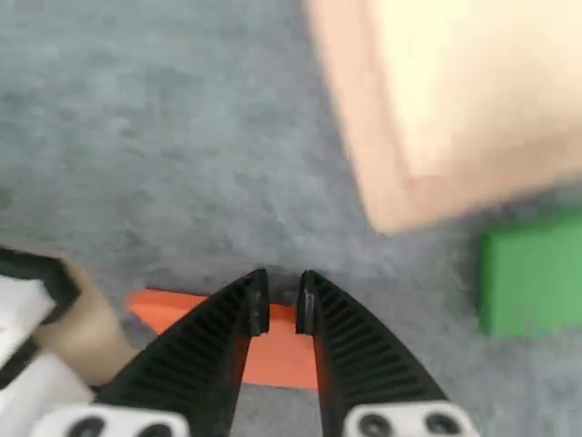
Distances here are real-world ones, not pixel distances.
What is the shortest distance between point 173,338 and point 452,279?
79 millimetres

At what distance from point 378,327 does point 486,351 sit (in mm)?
56

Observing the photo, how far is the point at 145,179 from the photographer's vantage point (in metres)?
0.104

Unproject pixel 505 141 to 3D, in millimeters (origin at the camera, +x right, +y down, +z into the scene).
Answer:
(50, -19, 100)

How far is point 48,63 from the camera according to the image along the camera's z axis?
0.297 ft

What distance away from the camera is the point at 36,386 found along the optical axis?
123 millimetres

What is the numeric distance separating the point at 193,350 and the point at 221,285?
2.9 centimetres

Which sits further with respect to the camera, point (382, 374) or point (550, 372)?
point (550, 372)

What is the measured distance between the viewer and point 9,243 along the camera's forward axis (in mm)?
110

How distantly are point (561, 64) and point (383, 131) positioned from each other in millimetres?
42

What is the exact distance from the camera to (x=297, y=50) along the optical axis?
0.091 metres

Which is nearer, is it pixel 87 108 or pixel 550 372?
pixel 87 108

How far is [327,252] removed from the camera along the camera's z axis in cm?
11.5

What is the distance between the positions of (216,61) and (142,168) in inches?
1.28

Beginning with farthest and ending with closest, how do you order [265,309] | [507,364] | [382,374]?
[507,364]
[265,309]
[382,374]

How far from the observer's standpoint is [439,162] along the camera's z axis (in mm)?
103

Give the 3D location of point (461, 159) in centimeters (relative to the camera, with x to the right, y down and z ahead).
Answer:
(4.0, -1.5, 10.3)

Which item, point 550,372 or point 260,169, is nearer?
point 260,169

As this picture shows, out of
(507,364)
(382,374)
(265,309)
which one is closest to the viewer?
(382,374)

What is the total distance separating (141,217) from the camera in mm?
108

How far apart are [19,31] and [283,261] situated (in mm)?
82

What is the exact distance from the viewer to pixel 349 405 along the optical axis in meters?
0.079

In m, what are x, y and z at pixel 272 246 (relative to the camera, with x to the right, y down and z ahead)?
(-0.008, 0.008, 0.114)
